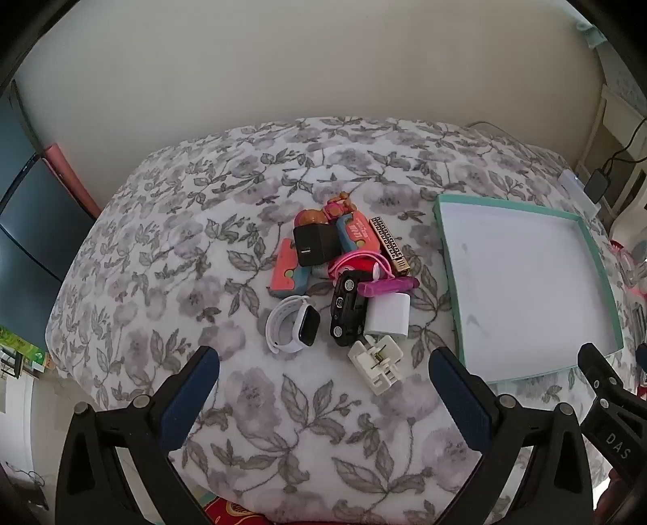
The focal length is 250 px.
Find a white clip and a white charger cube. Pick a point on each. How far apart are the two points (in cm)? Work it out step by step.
White clip: pixel (378, 360), depth ≈ 19.6 cm
White charger cube: pixel (387, 315), depth ≈ 22.8 cm
Gap in the image plane ≈ 3.6 cm
Depth gap = 22.8 − 19.6 = 3.2 cm
Total distance = √(gap in the image plane² + depth gap²) = √(3.6² + 3.2²) = 4.8 cm
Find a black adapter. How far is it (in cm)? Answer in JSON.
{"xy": [316, 244], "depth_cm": 25.3}
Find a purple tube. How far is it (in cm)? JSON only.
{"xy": [388, 287], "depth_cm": 23.0}
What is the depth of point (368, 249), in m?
0.276
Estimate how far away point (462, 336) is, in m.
0.200
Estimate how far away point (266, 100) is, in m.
0.507
